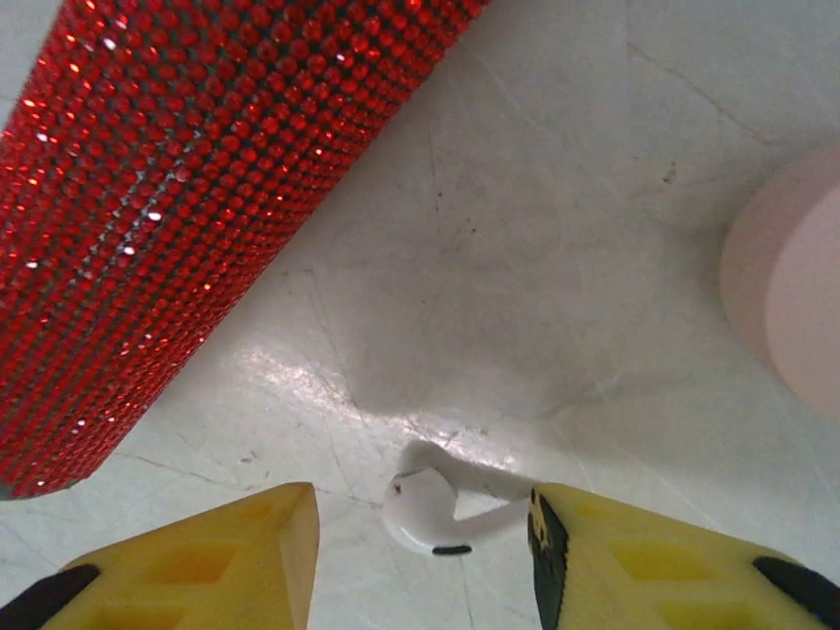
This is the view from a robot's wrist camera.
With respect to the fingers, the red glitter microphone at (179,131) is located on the left.
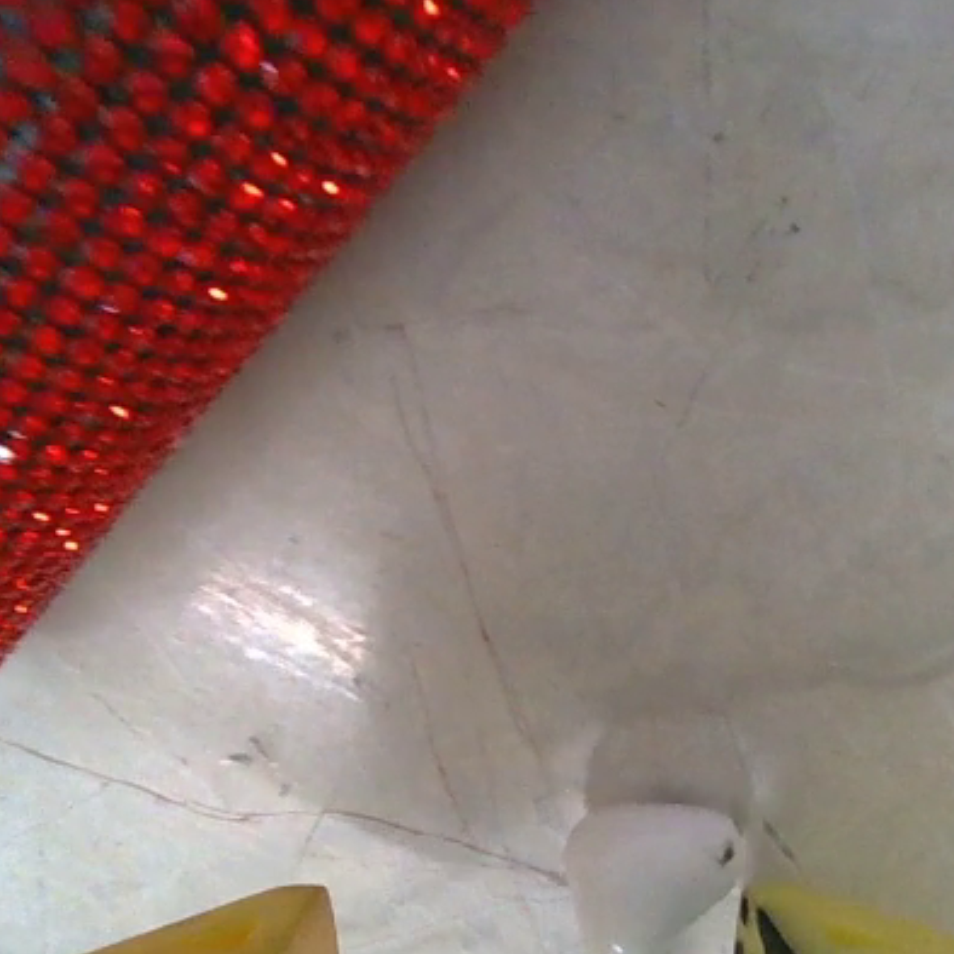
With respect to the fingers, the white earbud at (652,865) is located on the right.
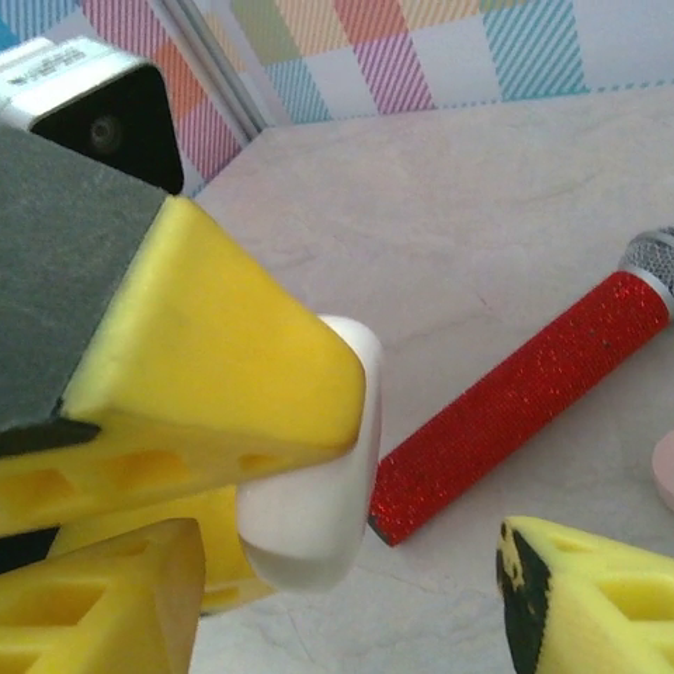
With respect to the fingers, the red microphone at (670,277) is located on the right.
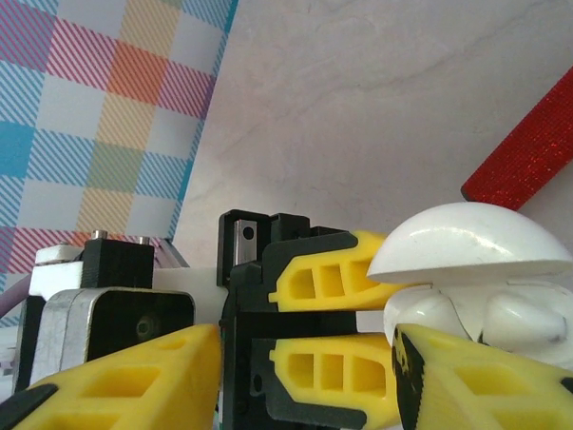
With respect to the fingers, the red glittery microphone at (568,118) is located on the right.
